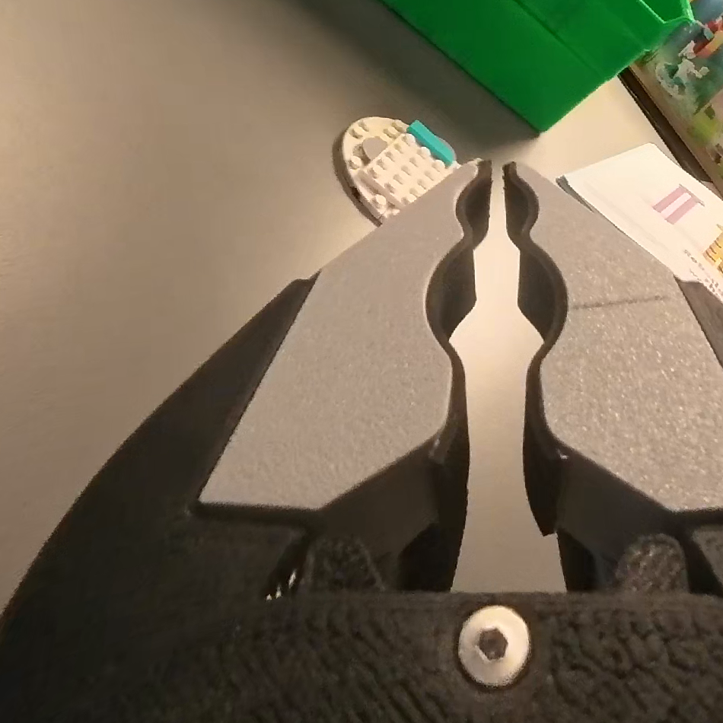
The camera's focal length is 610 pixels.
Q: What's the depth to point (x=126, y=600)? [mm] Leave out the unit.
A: 70
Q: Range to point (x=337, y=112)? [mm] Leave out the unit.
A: 237
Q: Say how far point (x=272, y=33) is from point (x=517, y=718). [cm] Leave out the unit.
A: 25.1
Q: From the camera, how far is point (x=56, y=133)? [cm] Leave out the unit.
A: 17.5
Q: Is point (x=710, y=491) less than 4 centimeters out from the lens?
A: No
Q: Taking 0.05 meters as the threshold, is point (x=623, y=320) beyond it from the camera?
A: Yes
